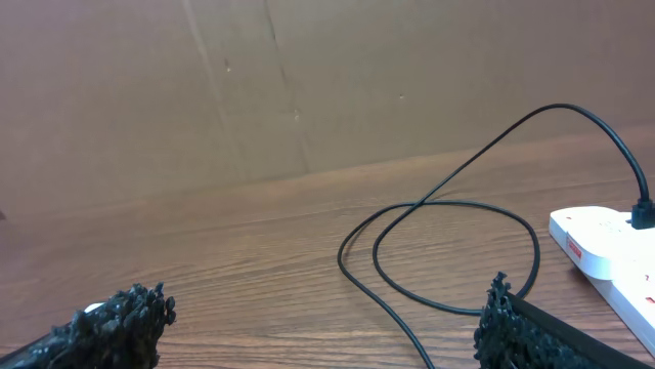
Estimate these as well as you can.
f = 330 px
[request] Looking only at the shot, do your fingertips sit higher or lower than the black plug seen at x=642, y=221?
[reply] lower
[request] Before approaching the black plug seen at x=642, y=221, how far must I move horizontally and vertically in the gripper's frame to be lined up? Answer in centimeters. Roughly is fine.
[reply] right 25 cm / down 6 cm
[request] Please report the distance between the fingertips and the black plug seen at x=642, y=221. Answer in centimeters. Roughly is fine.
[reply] 29 cm
